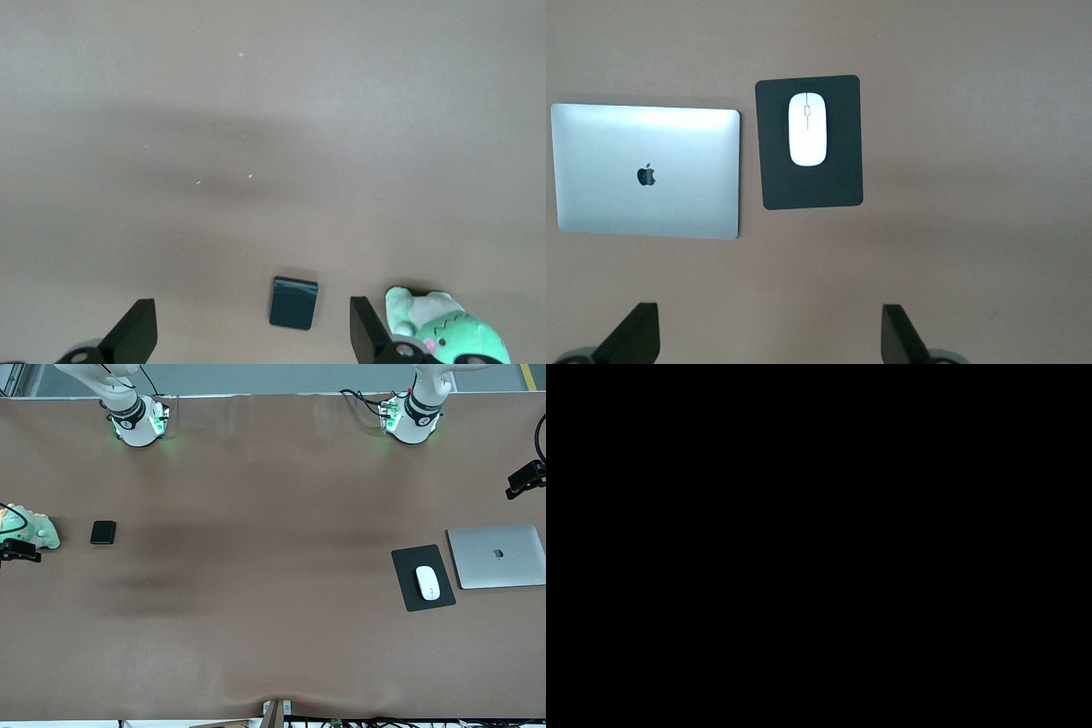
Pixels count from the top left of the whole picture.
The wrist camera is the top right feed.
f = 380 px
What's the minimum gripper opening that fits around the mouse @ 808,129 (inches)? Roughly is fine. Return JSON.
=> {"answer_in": 2}
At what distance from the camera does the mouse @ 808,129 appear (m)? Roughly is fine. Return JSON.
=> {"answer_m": 0.59}
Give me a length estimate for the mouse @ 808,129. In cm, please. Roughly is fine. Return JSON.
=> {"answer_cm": 11}
